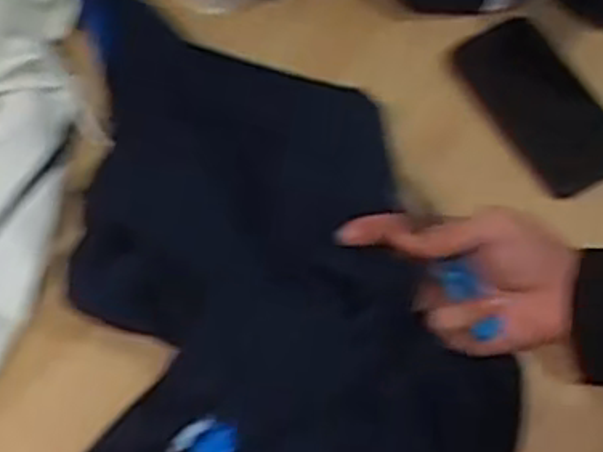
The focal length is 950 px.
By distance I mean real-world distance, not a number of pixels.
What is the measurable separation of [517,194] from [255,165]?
191mm

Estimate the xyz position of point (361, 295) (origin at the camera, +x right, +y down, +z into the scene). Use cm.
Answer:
(3.5, 4.1, 55.3)

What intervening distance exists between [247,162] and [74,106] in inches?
6.10

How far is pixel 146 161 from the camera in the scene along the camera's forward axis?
665 millimetres

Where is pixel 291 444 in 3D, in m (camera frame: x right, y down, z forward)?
(-0.006, 0.132, 0.569)

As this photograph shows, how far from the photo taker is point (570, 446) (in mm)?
619

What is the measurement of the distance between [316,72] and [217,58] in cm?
7.9

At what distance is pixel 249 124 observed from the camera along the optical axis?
70.5 centimetres

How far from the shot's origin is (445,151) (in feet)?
2.357

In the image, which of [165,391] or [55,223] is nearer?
[165,391]

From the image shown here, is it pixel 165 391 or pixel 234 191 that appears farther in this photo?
pixel 234 191

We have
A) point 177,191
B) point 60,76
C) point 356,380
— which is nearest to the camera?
point 356,380

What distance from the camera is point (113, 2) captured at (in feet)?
2.471

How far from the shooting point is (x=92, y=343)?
649 millimetres

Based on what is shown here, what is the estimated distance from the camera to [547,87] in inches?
29.33

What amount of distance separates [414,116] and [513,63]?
0.292 feet

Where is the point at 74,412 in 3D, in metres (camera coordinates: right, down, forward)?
(-0.153, 0.125, 0.628)

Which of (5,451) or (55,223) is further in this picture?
(55,223)

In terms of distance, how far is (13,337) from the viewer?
646 millimetres

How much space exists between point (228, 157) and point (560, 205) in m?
0.242

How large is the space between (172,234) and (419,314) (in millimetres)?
170

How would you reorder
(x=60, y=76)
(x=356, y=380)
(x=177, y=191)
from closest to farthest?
(x=356, y=380) < (x=177, y=191) < (x=60, y=76)

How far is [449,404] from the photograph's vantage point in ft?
1.975
